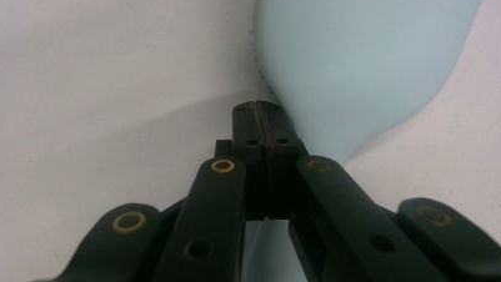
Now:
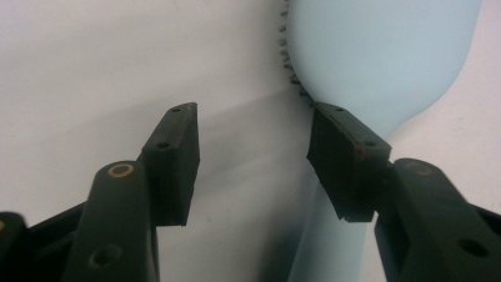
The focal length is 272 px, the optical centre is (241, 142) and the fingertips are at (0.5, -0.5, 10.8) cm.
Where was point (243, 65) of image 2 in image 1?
[213, 73]
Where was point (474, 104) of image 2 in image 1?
[471, 98]
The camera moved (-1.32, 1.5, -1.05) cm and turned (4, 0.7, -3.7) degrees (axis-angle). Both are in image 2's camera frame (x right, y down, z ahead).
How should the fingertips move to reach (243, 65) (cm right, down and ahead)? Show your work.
Same point in image 1: (213, 73)
Lens distortion: small
With the camera's turn undone = (213, 73) rotated by (-4, -0.7, 3.7) degrees = (214, 91)
Parallax in x = 214 - 243 = -29 px
Pixels from centre = 214 - 241 = -27 px
Depth = (focal length × move right - pixels from centre × move ahead) / parallax = (272 × (-1.32) - (-27) × (-1.05)) / (-29) = (-359.04 - 28.35) / (-29) = -387.39 / (-29) = 13.4 cm
Right of the camera = (x - centre x) × depth / focal length = (243 - 241) × 13.4 / 272 = 0.1 cm
Down from the camera = (y - centre y) × depth / focal length = (65 - 142) × 13.4 / 272 = -3.8 cm
From the fingertips = (right, down, depth) - fingertips = (0.1, -3.8, 13.4) - (0.5, -0.5, 10.8) = (-0.4, -3.3, 2.6) cm
If I closed now, would that point be between the fingertips? no
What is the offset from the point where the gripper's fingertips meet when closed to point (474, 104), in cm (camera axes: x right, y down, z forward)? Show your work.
Same point in image 1: (471, 98)
Lens distortion: small
With the camera's turn undone = (471, 98) rotated by (-4, -0.7, 3.7) degrees = (466, 132)
Parallax in y = 132 - 104 = 28 px
Pixels from centre = 132 - 142 = -10 px
Depth = (focal length × move down - pixels from centre × move ahead) / parallax = (272 × 1.5 - (-10) × (-1.05)) / 28 = (408 - 10.5) / 28 = 397.5 / 28 = 14.2 cm
Right of the camera = (x - centre x) × depth / focal length = (474 - 241) × 14.2 / 272 = 12.2 cm
Down from the camera = (y - centre y) × depth / focal length = (104 - 142) × 14.2 / 272 = -2.0 cm
From the fingertips = (right, down, depth) - fingertips = (12.2, -2.0, 14.2) - (0.5, -0.5, 10.8) = (11.7, -1.5, 3.4) cm
If I closed now, would that point be between the fingertips? no
